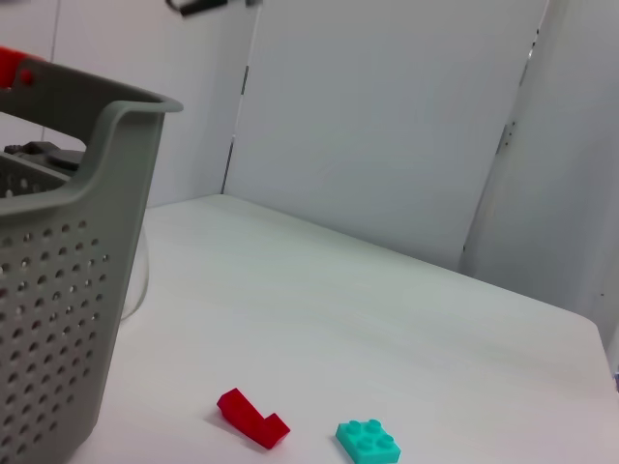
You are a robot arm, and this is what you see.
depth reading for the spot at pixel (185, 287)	57.9 cm.
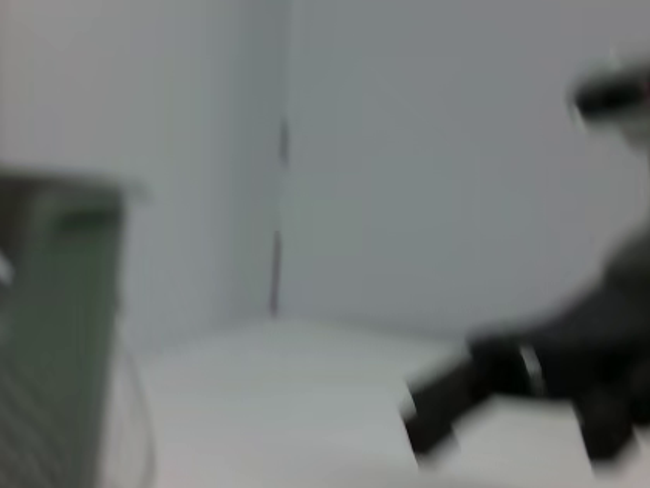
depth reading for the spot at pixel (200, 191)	82.3 cm.
